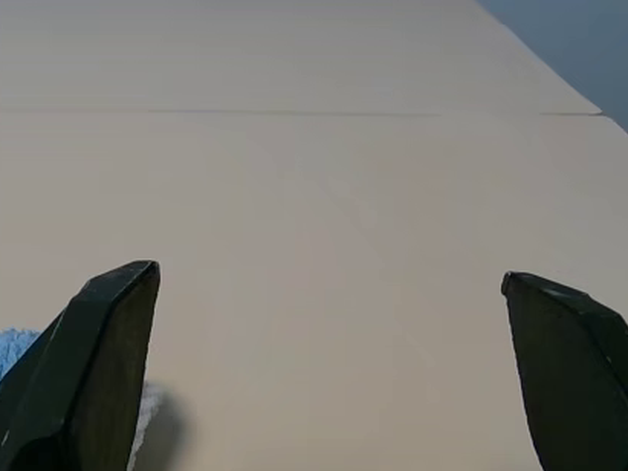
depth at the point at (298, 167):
38.0 cm
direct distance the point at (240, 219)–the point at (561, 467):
24.9 cm
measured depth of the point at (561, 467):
9.7 cm
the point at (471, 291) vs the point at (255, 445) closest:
The point at (255, 445)
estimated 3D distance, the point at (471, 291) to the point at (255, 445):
12.2 cm
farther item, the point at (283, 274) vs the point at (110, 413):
The point at (283, 274)
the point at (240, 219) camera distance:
32.9 cm
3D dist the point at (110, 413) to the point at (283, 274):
19.9 cm
